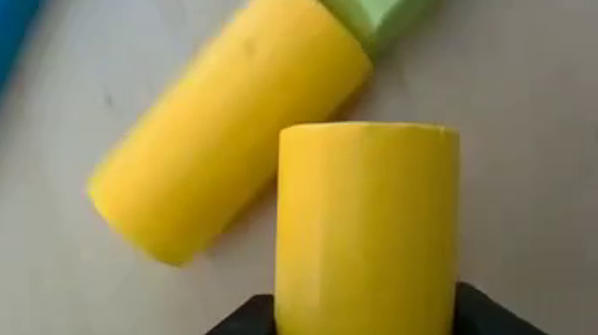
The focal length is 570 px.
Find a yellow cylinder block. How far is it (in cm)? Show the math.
Position in the image: (365, 174)
Opposite edges: (276, 320), (451, 326)
Span in pixels = √((451 − 276)² + (326 − 320)²) = 175 px
Physical span ≈ 2.7 cm
Distance from the camera = focal length × physical span ÷ span in pixels = 570 × 2.7 ÷ 175 = 8.8 cm
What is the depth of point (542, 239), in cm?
13.0
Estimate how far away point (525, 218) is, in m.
0.13
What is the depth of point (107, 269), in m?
0.15
